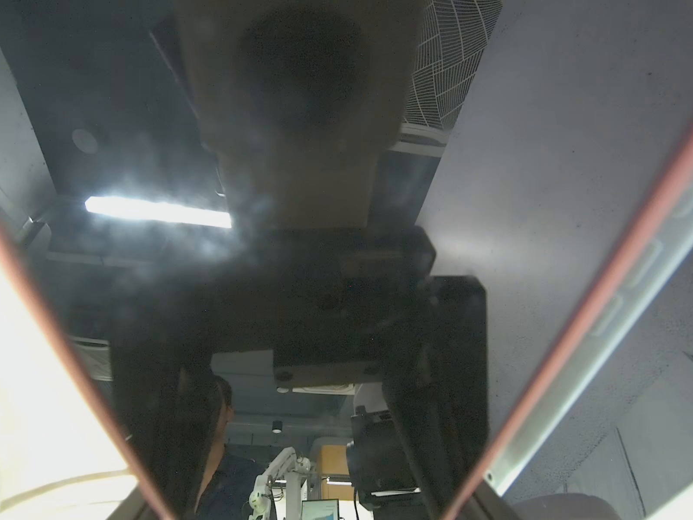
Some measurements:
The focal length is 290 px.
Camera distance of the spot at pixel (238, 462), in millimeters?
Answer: Its depth is about 76 millimeters.
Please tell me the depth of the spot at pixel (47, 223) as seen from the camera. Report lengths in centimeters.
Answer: Roughly 6.0 centimeters.
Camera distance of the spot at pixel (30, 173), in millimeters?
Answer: Maybe 56 millimeters.
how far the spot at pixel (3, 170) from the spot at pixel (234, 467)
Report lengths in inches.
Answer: The distance is about 3.3 inches.
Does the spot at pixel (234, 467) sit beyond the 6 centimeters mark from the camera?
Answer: Yes
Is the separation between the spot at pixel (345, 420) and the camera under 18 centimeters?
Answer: Yes
